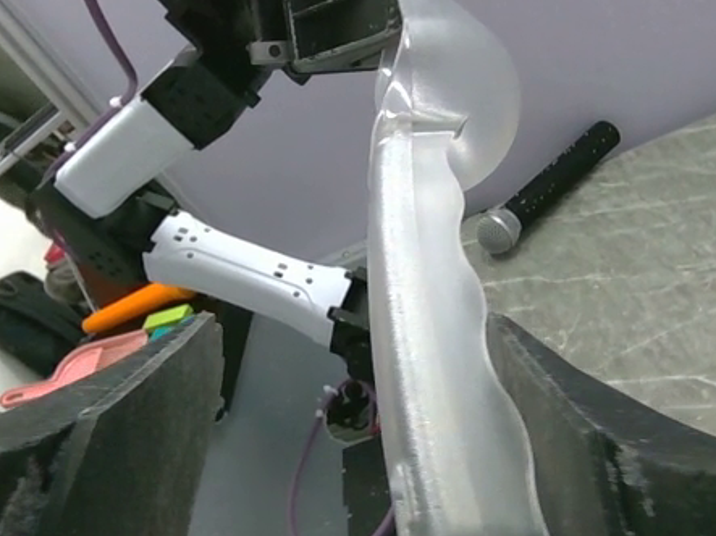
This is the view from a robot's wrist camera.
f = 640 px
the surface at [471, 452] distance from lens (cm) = 10.7
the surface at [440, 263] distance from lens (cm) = 13.4
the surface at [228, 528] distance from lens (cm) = 67.5
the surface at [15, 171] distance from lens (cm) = 94.1
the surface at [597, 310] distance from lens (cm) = 63.9
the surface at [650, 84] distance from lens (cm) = 77.3
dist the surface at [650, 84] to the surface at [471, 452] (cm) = 79.4
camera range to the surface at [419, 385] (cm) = 11.4
